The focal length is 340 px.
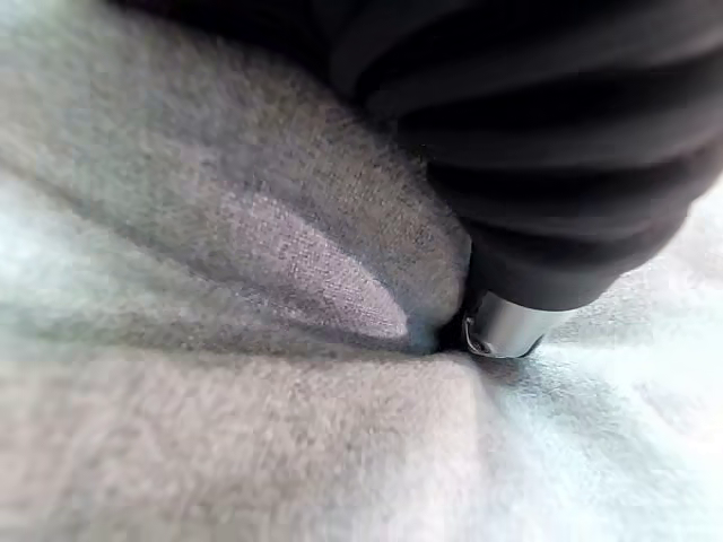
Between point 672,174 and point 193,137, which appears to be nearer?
point 672,174

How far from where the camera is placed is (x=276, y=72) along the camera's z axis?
7.2 centimetres

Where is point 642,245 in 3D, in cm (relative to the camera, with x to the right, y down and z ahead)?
(4.9, -0.7, 6.1)

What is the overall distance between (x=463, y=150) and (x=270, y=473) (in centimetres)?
7.2

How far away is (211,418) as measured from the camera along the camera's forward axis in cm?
6.7

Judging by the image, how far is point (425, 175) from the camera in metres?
0.074

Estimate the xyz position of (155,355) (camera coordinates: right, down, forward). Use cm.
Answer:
(-4.3, 1.5, 6.9)

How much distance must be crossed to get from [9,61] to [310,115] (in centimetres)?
5.2

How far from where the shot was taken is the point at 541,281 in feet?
0.271

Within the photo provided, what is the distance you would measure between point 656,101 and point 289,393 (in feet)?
0.281

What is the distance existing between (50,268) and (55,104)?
0.031 meters

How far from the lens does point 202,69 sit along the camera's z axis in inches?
2.73

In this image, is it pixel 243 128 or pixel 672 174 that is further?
pixel 243 128

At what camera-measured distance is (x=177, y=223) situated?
73 millimetres

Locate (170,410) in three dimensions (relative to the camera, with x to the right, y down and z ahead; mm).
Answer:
(-38, 24, 65)

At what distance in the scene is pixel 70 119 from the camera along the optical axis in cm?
6.4

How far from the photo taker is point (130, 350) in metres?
0.067

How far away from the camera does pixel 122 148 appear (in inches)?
2.75

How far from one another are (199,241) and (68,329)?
0.091 feet
